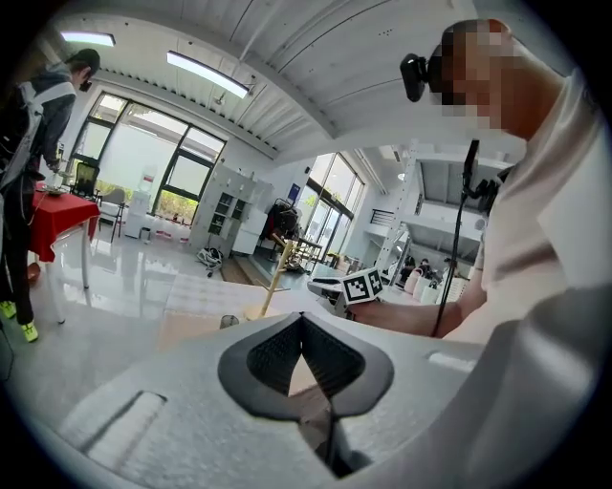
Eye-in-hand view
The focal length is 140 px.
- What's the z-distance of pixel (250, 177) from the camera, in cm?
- 283.6 centimeters
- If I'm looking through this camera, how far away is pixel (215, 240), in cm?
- 269.7 centimeters
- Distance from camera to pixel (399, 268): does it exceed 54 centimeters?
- yes
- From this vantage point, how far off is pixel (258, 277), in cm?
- 236.3 centimeters
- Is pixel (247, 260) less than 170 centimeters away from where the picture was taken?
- no
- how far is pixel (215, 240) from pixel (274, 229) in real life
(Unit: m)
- 1.322 meters
